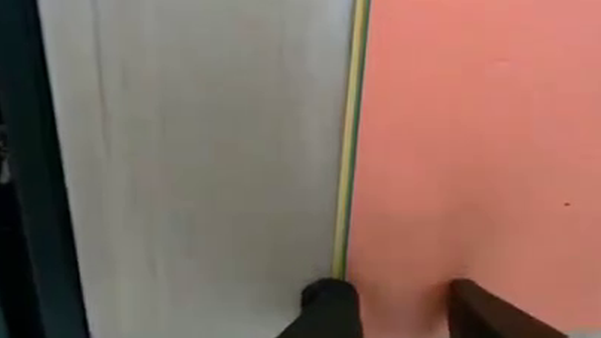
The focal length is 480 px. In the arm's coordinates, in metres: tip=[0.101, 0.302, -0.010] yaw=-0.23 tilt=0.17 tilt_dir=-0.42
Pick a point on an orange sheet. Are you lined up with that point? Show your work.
Orange sheet: pixel (589, 127)
Going straight down, the gripper lands at: (408, 300)
Offset right in the picture ≈ 0.037 m
Offset up in the picture ≈ 0.038 m
Picture right, in the arm's axes = (cos(yaw), sin(yaw)) = (cos(-0.23), sin(-0.23)) = (0.974, -0.228)
Picture up, in the arm's axes = (-sin(yaw), cos(yaw)) = (0.228, 0.974)
Move = offset right × picture right + offset up × picture up = 0.037 × (0.974, -0.228) + 0.038 × (0.228, 0.974) = (0.045, 0.029) m
Goal = tip + move = (0.101, 0.302) + (0.045, 0.029) = (0.146, 0.331) m
Length of the move = √(0.045² + 0.029²) = 0.054 m
Lined up (within 0.02 m)? 0.054 ≥ 0.02, so no
